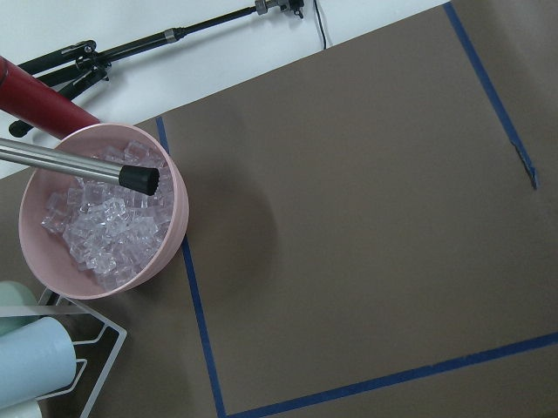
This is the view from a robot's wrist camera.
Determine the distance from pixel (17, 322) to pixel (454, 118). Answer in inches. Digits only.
20.4
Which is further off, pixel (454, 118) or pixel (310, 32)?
pixel (310, 32)
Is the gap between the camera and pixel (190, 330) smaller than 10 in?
No.
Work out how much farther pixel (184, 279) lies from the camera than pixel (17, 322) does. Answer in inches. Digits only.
3.2
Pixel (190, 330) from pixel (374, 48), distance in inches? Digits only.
16.2
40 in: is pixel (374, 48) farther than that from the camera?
No.
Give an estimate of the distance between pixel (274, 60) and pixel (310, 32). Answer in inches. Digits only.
2.5
